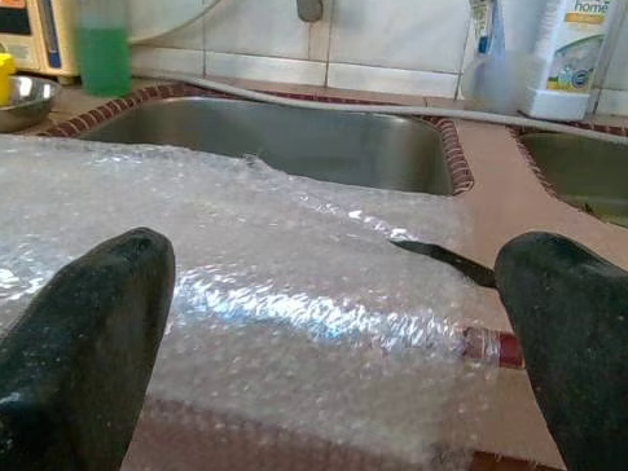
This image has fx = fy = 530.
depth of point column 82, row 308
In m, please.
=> The z-distance from the camera to point column 82, row 308 is 0.067 meters.
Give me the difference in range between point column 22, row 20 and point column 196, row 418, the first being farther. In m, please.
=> The offset in depth of point column 22, row 20 relative to point column 196, row 418 is 0.336 meters.
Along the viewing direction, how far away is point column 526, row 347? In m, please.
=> Point column 526, row 347 lies at roughly 0.094 meters from the camera.
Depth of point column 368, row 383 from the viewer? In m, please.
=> The depth of point column 368, row 383 is 0.260 meters.
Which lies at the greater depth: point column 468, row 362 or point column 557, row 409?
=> Comparing point column 468, row 362 with point column 557, row 409, the object at greater depth is point column 468, row 362.
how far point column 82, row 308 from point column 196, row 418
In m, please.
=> From point column 82, row 308 to point column 196, row 418 it is 0.232 meters.
